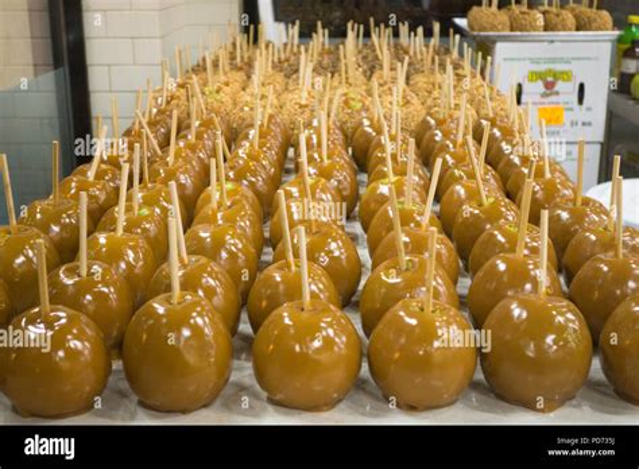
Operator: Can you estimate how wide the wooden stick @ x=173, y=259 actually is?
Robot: 0.007 m.
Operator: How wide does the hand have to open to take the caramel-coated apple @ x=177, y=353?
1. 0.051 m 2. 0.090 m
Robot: 2.
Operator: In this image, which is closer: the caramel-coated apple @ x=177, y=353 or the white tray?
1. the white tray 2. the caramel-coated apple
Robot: 2.
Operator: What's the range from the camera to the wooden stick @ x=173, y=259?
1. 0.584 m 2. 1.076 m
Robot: 2.
